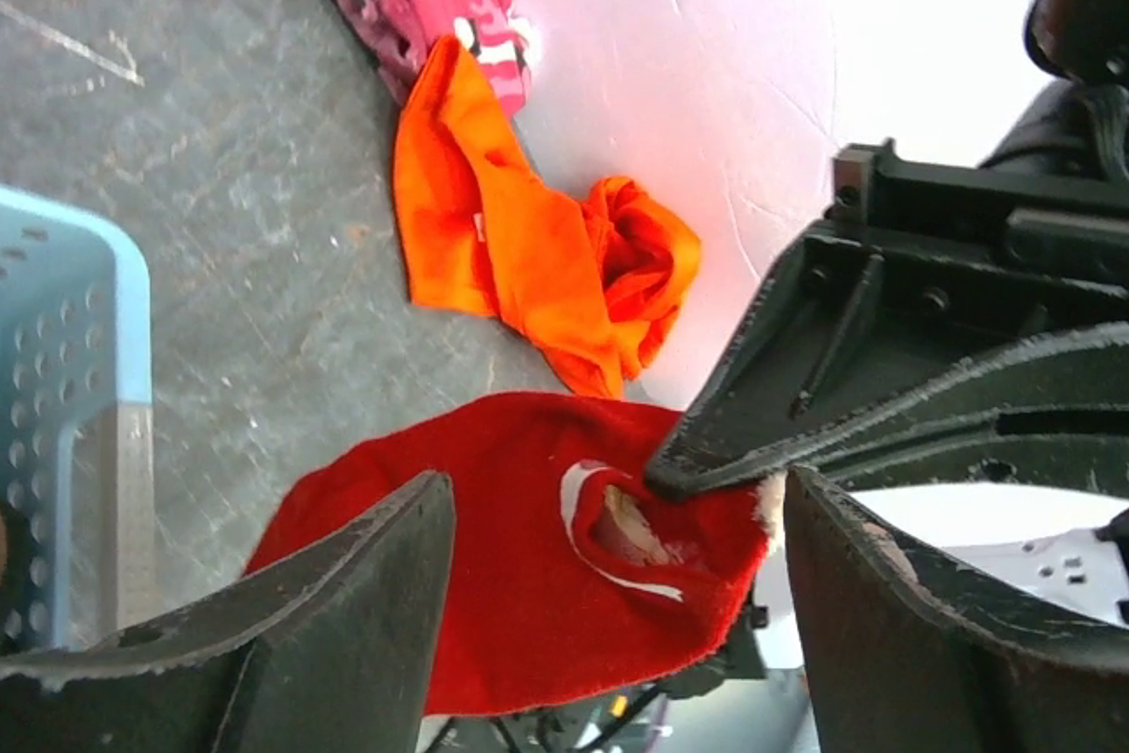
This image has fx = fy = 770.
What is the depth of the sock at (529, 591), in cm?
19.1
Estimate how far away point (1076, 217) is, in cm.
16.9
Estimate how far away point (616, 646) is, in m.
0.173
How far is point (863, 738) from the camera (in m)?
0.099
